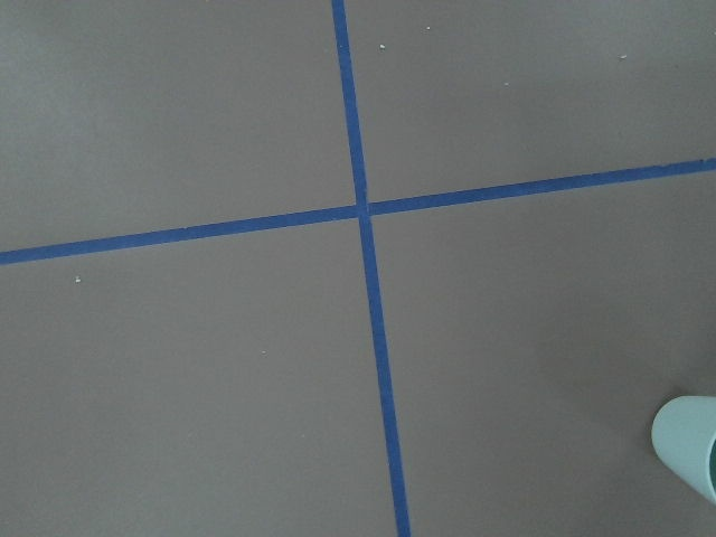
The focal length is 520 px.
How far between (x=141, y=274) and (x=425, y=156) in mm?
238

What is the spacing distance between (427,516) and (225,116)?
0.34m

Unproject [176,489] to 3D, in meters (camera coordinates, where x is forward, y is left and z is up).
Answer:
(0.391, 0.137, -0.165)

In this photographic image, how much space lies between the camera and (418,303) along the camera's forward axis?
39.6 cm

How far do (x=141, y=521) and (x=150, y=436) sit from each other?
2.51 inches

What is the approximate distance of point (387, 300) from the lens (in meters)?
0.40

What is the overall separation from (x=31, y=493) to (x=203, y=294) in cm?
19.9

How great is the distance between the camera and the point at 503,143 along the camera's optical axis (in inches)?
15.84

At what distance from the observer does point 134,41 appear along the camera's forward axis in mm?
406

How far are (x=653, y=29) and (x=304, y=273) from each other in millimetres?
334

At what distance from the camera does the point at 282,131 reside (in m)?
0.40

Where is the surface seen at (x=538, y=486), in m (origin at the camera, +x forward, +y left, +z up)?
(0.387, -0.135, -0.161)

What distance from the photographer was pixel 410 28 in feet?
1.33

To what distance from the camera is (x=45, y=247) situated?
1.317 feet

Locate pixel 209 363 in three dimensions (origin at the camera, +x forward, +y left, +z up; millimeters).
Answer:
(396, 113, -70)

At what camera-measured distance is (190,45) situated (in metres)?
0.41

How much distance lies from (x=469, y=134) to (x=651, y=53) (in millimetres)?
158

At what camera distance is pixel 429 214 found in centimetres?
40.0
